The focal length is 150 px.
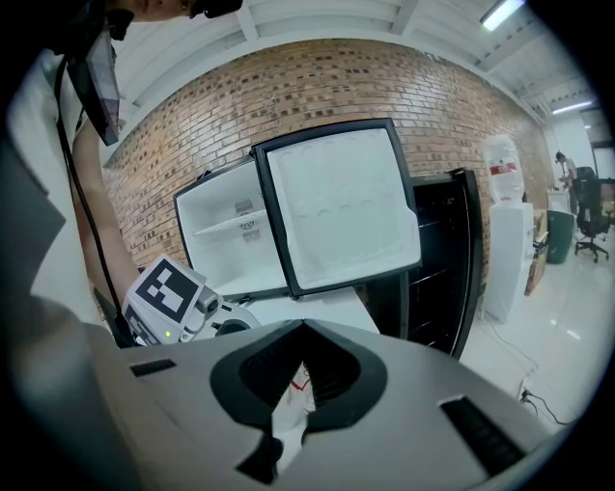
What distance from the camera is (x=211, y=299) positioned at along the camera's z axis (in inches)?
5.60

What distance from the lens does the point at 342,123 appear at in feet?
1.052

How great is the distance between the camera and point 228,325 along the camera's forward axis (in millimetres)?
161

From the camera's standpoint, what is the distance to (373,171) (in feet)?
1.133

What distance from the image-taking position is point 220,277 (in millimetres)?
605

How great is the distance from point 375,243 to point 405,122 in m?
0.953

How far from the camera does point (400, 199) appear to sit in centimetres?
34.3

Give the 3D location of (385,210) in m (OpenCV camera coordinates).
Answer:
(0.211, -0.093, 0.359)

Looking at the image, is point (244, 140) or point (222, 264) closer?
point (222, 264)

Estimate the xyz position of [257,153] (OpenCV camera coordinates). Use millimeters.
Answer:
(-139, -254, 349)

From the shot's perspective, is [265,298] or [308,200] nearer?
[308,200]

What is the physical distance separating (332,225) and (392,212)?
6.64 inches

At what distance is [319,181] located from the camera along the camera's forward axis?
36.4cm

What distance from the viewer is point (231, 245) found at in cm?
67.9

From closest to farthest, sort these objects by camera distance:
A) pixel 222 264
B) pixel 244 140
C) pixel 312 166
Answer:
pixel 312 166 < pixel 222 264 < pixel 244 140

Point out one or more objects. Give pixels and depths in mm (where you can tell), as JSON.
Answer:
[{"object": "bottle", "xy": [290, 399]}, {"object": "fridge", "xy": [235, 235], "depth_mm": 670}]

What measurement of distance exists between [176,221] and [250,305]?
2.905 ft

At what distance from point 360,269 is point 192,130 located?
1317 millimetres
